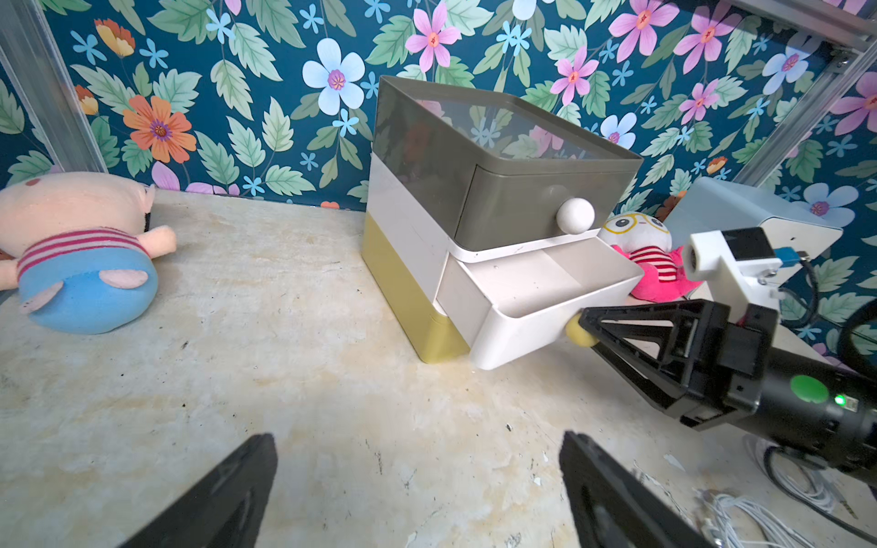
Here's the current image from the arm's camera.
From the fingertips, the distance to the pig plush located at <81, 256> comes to 13.2 inches.
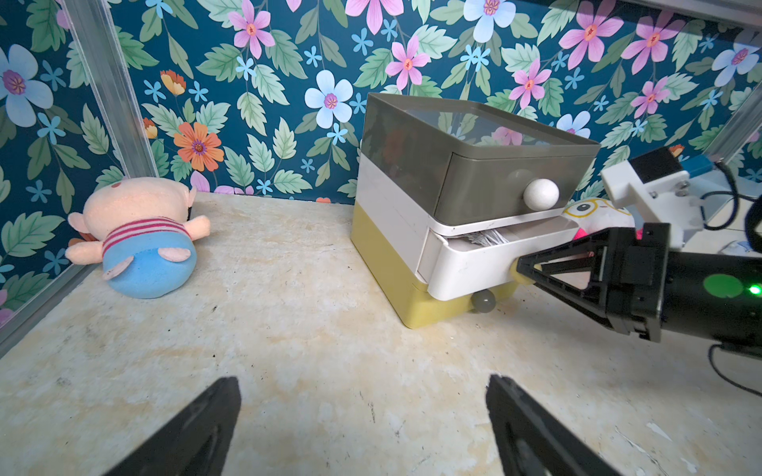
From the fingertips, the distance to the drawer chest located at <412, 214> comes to 8.4 inches.
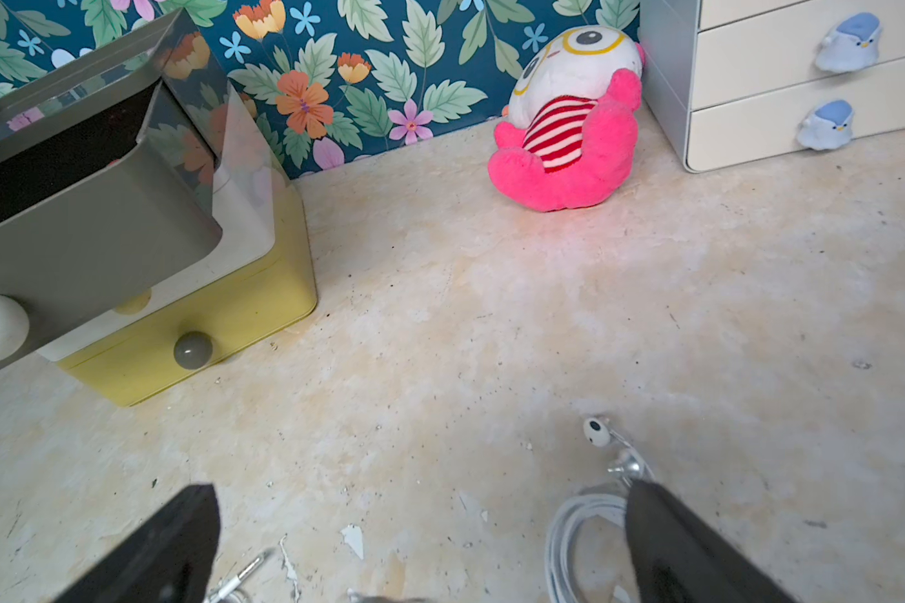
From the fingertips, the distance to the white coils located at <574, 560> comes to 6.6 inches.
